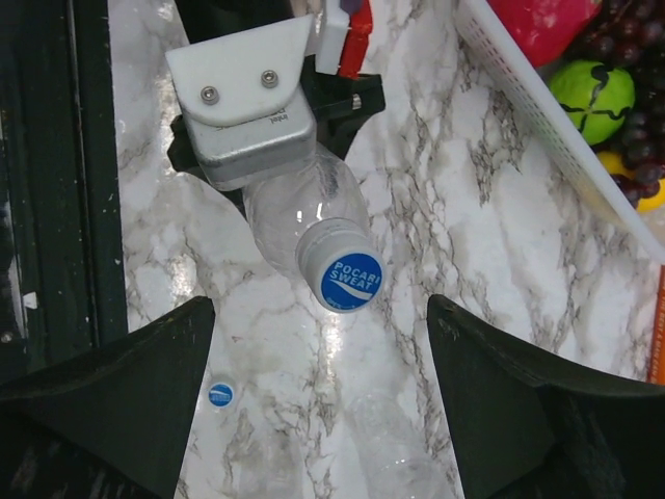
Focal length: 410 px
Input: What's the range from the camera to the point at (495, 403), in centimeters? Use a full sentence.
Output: In camera coordinates, the point at (495, 403) has a depth of 8.6 centimeters.
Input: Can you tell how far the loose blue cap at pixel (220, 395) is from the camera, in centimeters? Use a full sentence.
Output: Relative to the camera, the loose blue cap at pixel (220, 395) sits at a depth of 42.3 centimeters.
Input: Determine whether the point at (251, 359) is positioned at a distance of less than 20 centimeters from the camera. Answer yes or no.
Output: no
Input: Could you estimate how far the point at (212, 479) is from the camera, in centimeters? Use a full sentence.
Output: The camera sees the point at (212, 479) at a depth of 44.9 centimeters.
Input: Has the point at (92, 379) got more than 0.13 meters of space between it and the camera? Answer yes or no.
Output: no
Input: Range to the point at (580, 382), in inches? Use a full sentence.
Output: The z-distance from the camera to the point at (580, 382) is 2.8 inches.
